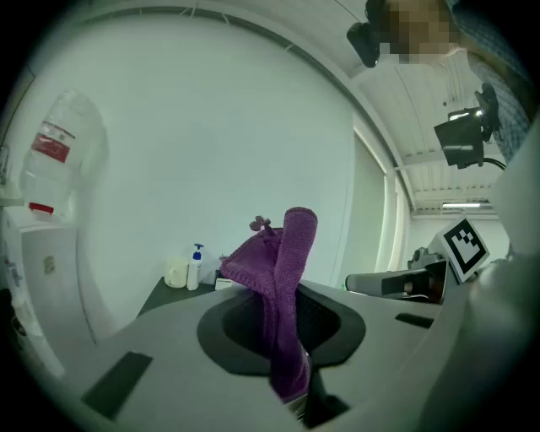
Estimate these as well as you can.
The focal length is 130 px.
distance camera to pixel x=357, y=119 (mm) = 1161
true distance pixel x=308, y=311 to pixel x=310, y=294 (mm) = 13
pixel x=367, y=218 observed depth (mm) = 1472
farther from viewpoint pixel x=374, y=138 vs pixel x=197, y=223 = pixel x=374, y=138
